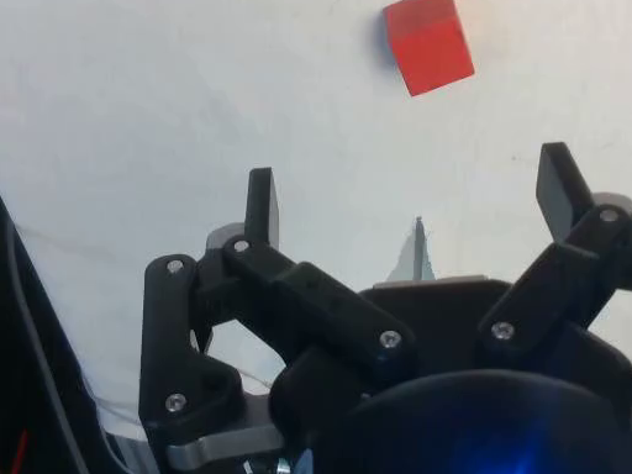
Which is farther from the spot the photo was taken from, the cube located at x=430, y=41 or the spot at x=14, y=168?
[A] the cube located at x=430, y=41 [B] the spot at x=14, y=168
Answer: [B] the spot at x=14, y=168
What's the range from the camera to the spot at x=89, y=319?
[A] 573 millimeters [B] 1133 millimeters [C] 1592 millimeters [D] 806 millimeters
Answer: [D] 806 millimeters
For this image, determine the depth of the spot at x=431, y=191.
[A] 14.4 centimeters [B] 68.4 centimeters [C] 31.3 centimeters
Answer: [B] 68.4 centimeters
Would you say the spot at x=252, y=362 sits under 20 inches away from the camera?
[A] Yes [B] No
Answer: [B] No
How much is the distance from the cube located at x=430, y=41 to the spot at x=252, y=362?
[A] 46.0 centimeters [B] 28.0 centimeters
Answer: [A] 46.0 centimeters
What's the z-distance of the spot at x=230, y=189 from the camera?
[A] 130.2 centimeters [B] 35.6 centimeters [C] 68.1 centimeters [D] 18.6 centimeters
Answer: [C] 68.1 centimeters
